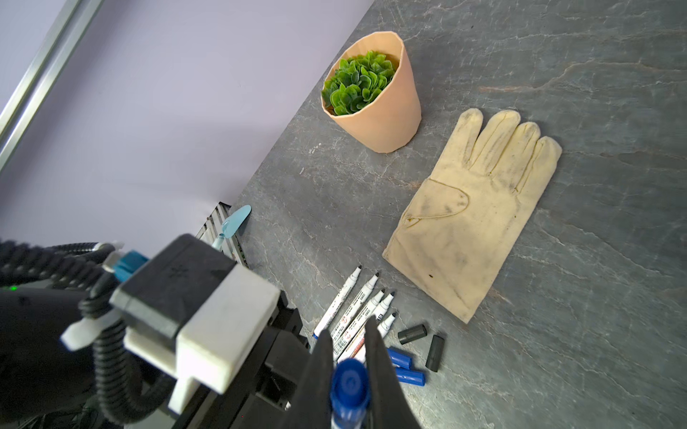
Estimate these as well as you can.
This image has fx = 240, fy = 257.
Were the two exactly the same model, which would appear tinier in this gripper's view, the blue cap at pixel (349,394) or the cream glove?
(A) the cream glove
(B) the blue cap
(A) the cream glove
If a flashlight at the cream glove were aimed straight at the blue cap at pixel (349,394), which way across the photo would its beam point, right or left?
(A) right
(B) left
(B) left
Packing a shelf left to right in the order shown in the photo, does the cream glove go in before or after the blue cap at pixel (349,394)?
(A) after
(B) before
(A) after
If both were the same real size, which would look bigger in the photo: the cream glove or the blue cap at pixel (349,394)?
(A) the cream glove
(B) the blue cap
(B) the blue cap
